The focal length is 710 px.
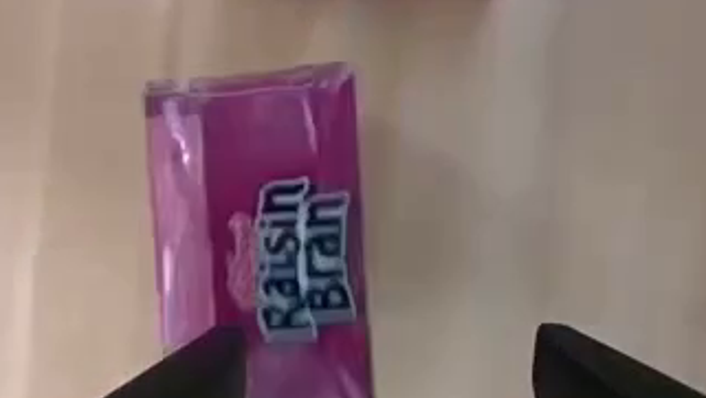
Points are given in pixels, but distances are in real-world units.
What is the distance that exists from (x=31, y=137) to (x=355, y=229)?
21.7 cm

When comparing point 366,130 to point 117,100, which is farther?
point 117,100

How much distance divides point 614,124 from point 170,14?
0.178 m

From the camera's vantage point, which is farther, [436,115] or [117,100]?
[117,100]

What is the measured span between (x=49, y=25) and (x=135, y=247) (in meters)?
0.098

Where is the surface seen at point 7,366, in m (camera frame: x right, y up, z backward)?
(-0.151, -0.073, -0.303)

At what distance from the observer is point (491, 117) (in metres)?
0.255

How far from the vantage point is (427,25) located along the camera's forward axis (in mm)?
256

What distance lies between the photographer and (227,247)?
0.427 ft

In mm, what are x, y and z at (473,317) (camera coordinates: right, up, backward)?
(45, -45, -266)

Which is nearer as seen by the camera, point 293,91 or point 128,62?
point 293,91

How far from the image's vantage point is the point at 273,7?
25.3 centimetres

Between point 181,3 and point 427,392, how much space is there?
183mm

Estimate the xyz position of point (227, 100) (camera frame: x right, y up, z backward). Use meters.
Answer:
(-0.023, 0.018, -0.131)

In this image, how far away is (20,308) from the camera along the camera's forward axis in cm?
30.1

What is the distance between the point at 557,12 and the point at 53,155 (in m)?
0.207

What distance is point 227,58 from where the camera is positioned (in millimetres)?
254

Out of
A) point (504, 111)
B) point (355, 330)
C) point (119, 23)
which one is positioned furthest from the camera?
point (119, 23)

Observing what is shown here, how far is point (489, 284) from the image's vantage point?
263 mm

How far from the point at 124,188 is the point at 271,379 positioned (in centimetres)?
19.0

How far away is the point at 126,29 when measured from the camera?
0.963 ft

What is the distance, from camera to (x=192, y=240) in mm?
132

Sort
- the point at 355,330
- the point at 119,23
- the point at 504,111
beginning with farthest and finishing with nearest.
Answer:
the point at 119,23, the point at 504,111, the point at 355,330
